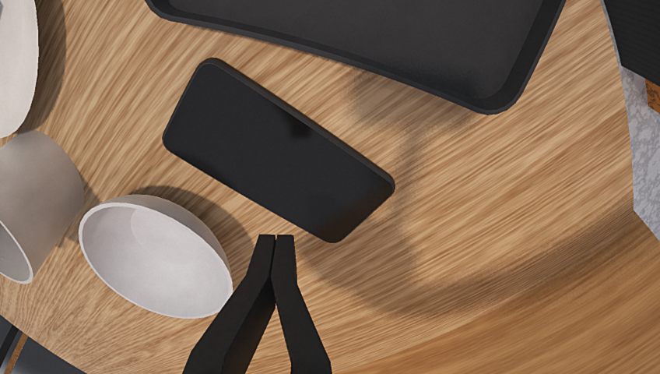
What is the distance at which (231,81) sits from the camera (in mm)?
168

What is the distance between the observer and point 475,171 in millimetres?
213

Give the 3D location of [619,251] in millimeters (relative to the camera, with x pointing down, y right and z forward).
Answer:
(67, 303, 247)

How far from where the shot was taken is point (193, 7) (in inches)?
5.79

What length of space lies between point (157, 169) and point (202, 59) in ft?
0.287

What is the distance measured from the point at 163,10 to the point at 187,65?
3.9cm

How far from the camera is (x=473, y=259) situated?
0.266m

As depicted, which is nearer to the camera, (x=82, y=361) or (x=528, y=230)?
(x=528, y=230)

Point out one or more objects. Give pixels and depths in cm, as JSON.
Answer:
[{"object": "mug", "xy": [34, 202], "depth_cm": 16.2}, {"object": "phone", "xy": [273, 153], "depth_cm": 19.5}, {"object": "bowl", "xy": [156, 255], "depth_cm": 25.5}]

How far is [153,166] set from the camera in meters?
0.208

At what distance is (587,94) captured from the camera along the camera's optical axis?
17.5 centimetres

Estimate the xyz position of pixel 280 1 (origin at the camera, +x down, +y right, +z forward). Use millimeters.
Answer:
(-94, -25, 148)

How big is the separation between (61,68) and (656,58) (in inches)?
58.27

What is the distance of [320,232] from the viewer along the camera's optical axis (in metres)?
0.232

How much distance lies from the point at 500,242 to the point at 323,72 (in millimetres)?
202

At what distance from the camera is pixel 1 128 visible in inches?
6.32

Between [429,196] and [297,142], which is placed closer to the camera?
[297,142]

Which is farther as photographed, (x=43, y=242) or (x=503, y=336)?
(x=503, y=336)
